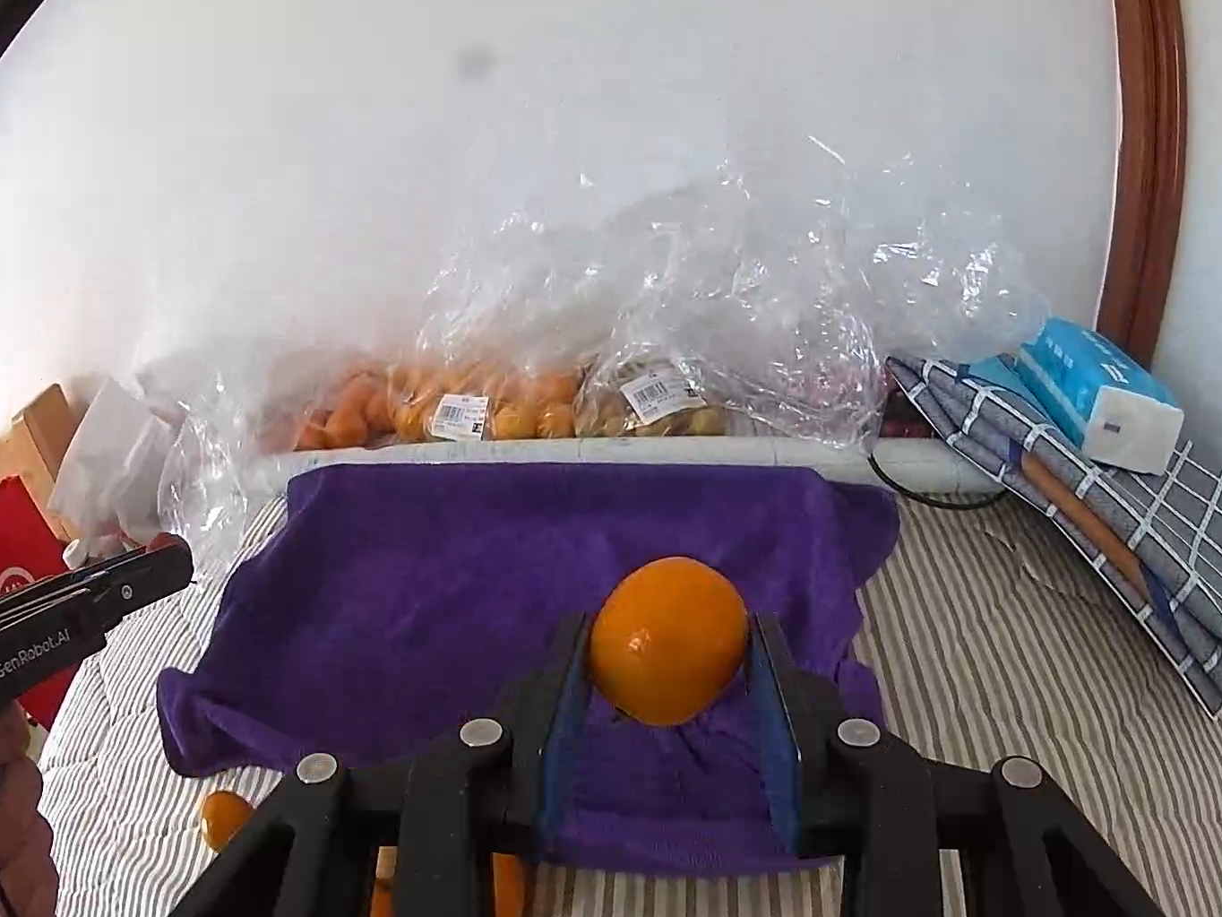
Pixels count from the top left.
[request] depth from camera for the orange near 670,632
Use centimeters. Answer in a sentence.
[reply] The orange near 670,632 sits 10.5 cm from the camera.
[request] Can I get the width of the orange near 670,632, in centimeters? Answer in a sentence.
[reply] The orange near 670,632 is roughly 3.0 cm across.
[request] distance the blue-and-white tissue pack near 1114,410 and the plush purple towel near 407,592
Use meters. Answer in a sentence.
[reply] The estimated distance from the plush purple towel near 407,592 to the blue-and-white tissue pack near 1114,410 is 0.461 m.
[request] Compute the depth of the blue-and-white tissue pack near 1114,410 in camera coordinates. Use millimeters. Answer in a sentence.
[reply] The blue-and-white tissue pack near 1114,410 is at a depth of 275 mm.
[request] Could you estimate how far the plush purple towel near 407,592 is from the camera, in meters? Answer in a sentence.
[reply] The camera is separated from the plush purple towel near 407,592 by 0.295 m.
